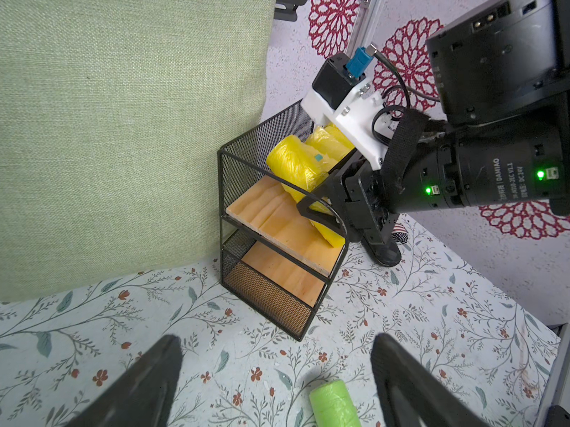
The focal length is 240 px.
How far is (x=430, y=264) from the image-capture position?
564mm

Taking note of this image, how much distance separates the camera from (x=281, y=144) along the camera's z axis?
29.9 cm

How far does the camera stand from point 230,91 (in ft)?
0.982

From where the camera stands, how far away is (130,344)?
327 mm

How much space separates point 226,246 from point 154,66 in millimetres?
227

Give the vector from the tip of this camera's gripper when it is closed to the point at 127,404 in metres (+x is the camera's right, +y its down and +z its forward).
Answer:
(-0.042, -0.001, -0.030)

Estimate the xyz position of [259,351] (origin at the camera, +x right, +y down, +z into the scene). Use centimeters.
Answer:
(-3.8, 19.2, 35.7)

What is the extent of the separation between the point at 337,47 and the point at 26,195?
692 millimetres

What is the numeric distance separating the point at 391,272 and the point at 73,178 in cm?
54.6

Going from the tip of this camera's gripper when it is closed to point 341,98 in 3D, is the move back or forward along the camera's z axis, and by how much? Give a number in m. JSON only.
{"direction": "forward", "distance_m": 0.108}

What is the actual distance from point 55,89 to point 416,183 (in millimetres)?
312

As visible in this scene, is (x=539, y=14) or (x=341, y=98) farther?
(x=341, y=98)

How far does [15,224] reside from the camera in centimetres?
24.4

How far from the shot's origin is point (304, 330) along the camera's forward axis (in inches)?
13.70

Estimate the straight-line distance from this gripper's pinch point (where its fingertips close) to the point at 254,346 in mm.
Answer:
302

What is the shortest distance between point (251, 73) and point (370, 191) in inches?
8.78

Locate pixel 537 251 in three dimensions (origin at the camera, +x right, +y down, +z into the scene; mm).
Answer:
(547, 77, 526)

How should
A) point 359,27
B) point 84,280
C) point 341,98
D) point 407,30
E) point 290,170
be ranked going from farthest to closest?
point 359,27, point 407,30, point 84,280, point 290,170, point 341,98

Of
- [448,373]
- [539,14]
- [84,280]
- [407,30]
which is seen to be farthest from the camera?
[407,30]

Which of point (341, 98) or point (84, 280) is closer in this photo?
point (341, 98)

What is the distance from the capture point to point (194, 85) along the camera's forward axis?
0.267 meters

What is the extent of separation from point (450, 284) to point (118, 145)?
0.648 m

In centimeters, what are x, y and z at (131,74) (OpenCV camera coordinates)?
(-14.9, -12.6, 22.9)

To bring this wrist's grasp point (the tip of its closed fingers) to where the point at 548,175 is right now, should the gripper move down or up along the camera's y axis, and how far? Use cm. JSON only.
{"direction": "up", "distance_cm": 7.0}

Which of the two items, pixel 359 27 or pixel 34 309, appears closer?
pixel 34 309

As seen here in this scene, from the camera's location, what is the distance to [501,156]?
6.10 inches

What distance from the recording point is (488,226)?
0.584m
